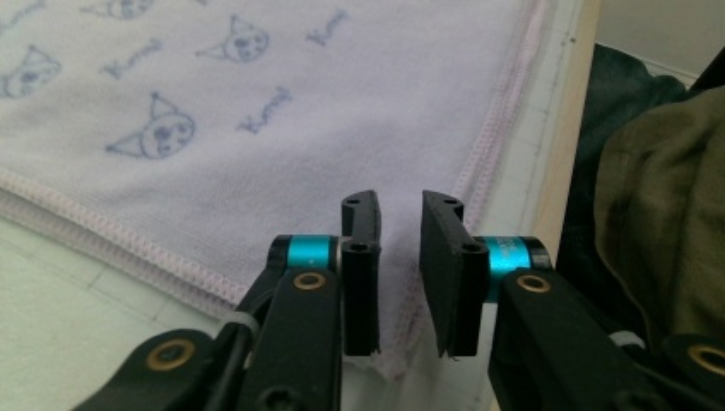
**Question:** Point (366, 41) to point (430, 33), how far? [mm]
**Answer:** 32

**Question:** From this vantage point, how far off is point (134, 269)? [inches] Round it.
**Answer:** 5

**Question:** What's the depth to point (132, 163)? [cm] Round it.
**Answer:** 14

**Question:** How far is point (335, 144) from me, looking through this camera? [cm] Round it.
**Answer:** 15

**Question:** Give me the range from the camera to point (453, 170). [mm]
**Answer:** 143

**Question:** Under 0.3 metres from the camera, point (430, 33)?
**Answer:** yes

